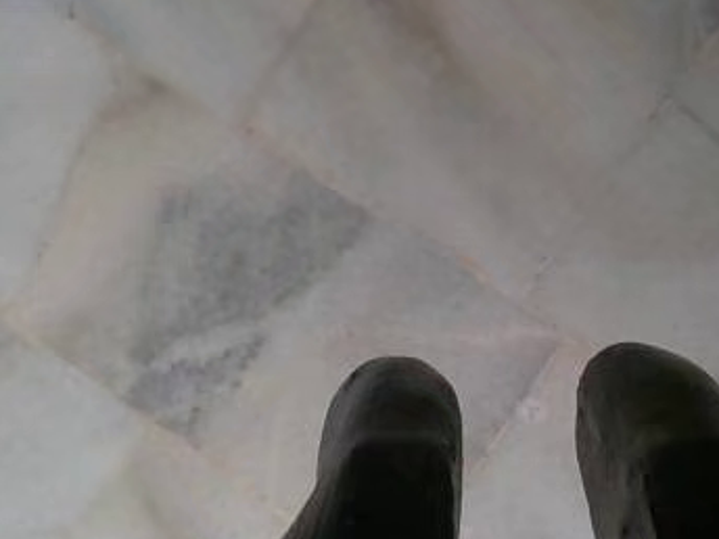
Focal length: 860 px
What is the depth value of the spot at pixel <193, 308>?
73.5 cm
What is the distance between the camera and the spot at pixel <333, 26>?
70.9 cm
Could you tell me how far apart the spot at pixel <352, 132> and the spot at pixel <439, 253> really are?
12.1 cm
Looking at this photo, what's the depth of the spot at pixel <439, 253>?
67.0 cm
how far away is the spot at pixel <258, 408> from the camera in this shot
71.4 cm
